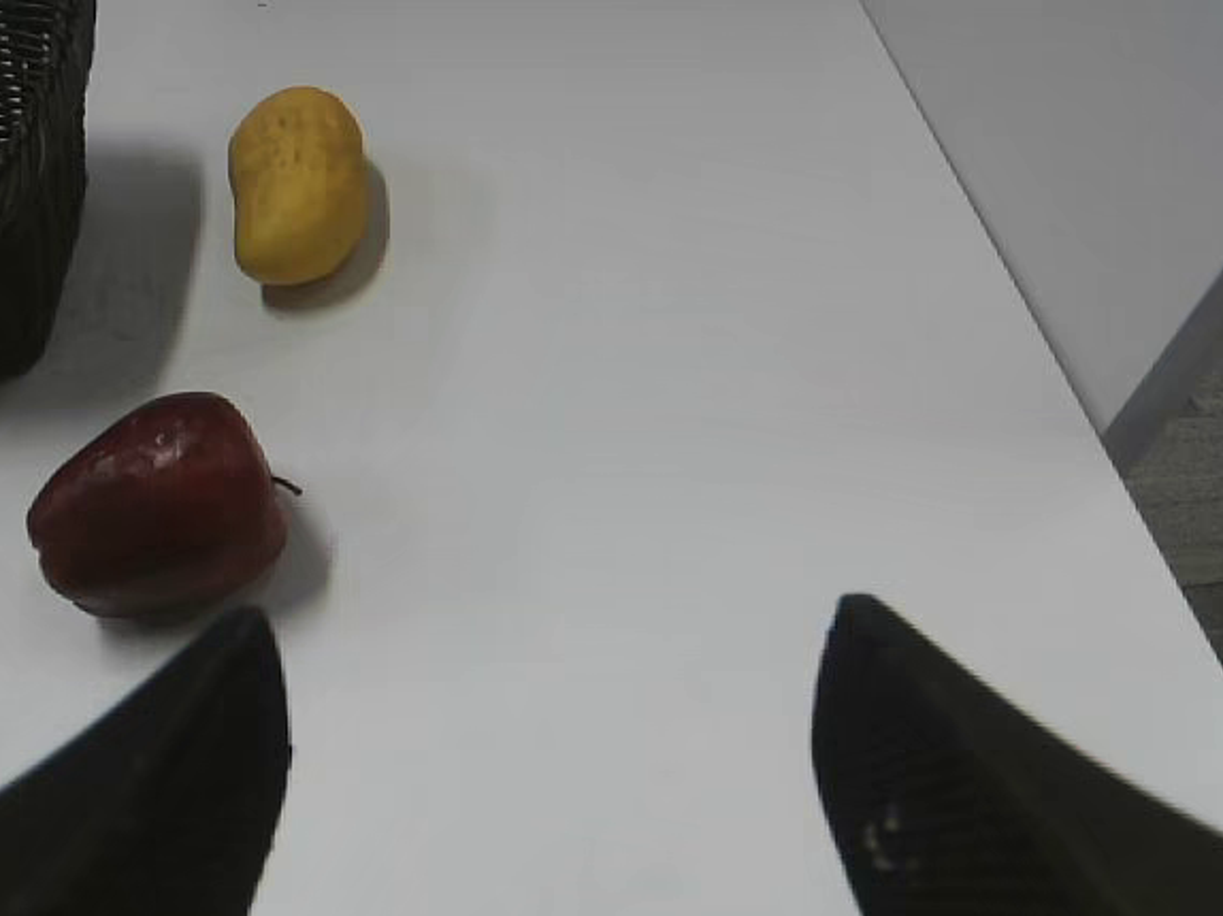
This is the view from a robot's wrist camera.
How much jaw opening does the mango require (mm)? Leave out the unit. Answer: 60
